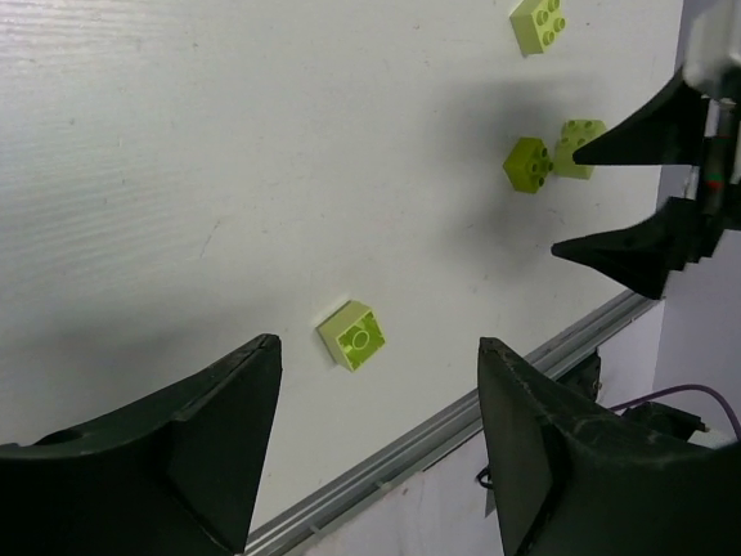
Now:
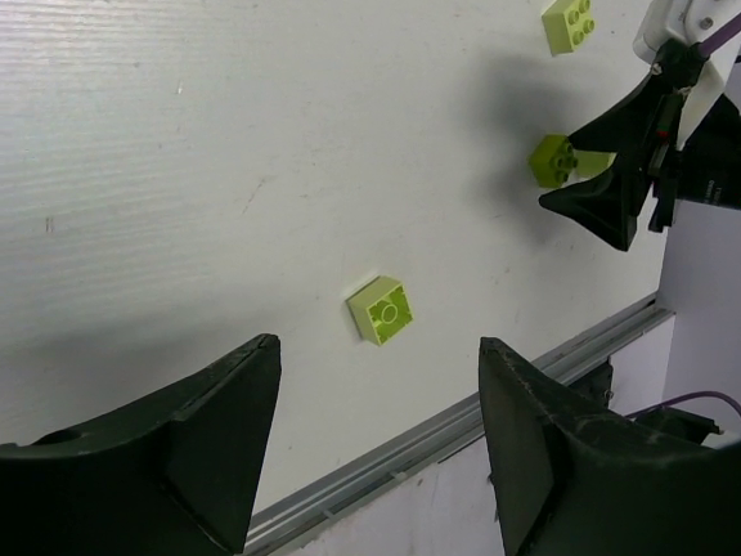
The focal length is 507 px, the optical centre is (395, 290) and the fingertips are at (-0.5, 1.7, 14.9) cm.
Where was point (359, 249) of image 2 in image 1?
[326, 276]
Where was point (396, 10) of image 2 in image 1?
[350, 31]
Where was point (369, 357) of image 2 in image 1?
[344, 382]
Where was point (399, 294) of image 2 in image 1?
[370, 319]
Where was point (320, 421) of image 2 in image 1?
[299, 445]
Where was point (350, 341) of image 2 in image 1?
[323, 367]
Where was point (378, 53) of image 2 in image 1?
[334, 77]
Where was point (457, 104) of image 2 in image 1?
[423, 122]
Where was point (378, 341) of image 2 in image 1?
[351, 367]
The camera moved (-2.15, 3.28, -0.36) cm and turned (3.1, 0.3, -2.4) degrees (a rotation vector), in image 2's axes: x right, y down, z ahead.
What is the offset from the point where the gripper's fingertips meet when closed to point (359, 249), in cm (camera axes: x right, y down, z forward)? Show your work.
Same point in image 1: (326, 276)
Lens distortion: small
Without the rotation = (326, 276) rotated by (-3.1, -0.3, 2.4) degrees = (323, 300)
Shift in y = 300 - 249 = 51 px
Pixels from centre = 300 - 290 = 10 px
Depth = (focal length * move down - pixels from centre * move ahead) / shift = (507 * 3.28 - 10 * (-0.36)) / 51 = (1662.96 - (-3.6)) / 51 = 1666.56 / 51 = 32.7 cm
Right of the camera = (x - centre x) * depth / focal length = (359 - 395) * 32.7 / 507 = -2.3 cm
Down from the camera = (y - centre y) * depth / focal length = (249 - 290) * 32.7 / 507 = -2.6 cm
Offset = (right, down, depth) - fingertips = (-2.3, -2.6, 32.7) - (-0.5, 1.7, 14.9) = (-1.8, -4.3, 17.8) cm
Between the fingers? no
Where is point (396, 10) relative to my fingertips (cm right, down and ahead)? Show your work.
Same point in image 1: (350, 31)
Lens distortion: small
Without the rotation = (350, 31) rotated by (-3.1, -0.3, 2.4) degrees = (359, 63)
Shift in y = 63 - 10 = 53 px
Pixels from centre = 63 - 290 = -227 px
Depth = (focal length * move down - pixels from centre * move ahead) / shift = (507 * 3.28 - (-227) * (-0.36)) / 53 = (1662.96 - 81.72) / 53 = 1581.24 / 53 = 29.8 cm
Right of the camera = (x - centre x) * depth / focal length = (396 - 395) * 29.8 / 507 = 0.1 cm
Down from the camera = (y - centre y) * depth / focal length = (10 - 290) * 29.8 / 507 = -16.5 cm
Offset = (right, down, depth) - fingertips = (0.1, -16.5, 29.8) - (-0.5, 1.7, 14.9) = (0.6, -18.2, 14.9) cm
Between the fingers? no
